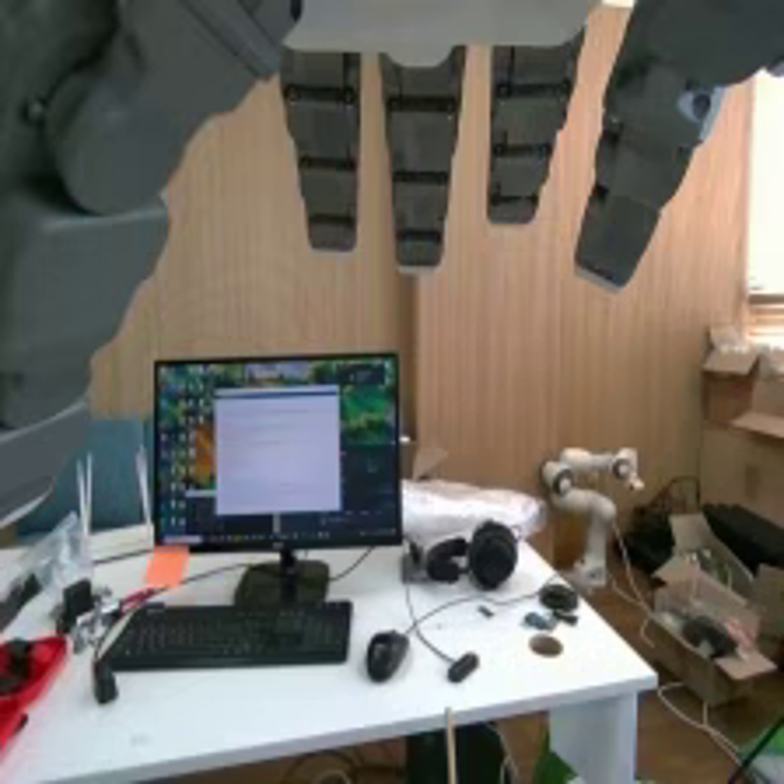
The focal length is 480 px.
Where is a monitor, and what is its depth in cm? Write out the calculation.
Location: (288, 456)
Opposite edges: (154, 472), (395, 465)
Span in the image = √((395 - 154)² + (472 - 465)²) = 241 px
Actual span ≈ 52.3 cm
Depth = focal length × actual span / span in the image = 480 × 52.3 / 241 = 104.2 cm
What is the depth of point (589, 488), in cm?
297.0
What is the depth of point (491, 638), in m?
0.90
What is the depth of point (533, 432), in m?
2.81
